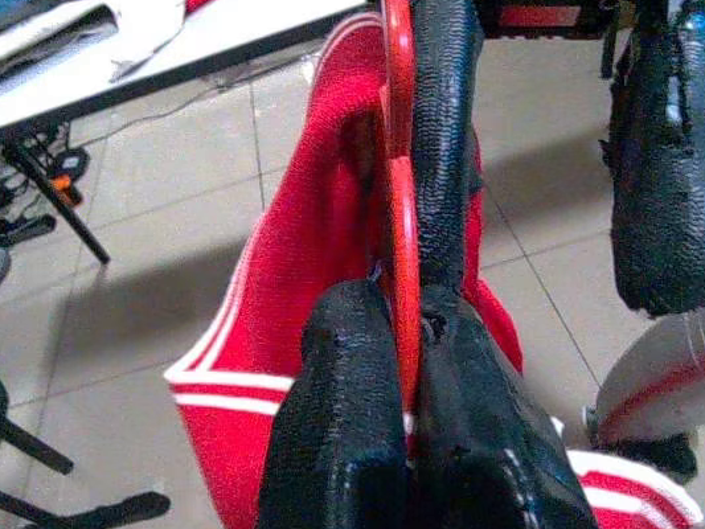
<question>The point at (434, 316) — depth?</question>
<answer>8 cm.</answer>
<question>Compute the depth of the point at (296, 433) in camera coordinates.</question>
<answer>6 cm.</answer>
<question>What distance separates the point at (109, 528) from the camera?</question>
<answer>96 cm.</answer>
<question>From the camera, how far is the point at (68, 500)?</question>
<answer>102 cm.</answer>
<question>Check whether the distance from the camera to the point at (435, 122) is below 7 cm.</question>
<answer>No.</answer>
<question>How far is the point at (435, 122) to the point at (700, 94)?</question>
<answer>5 cm.</answer>
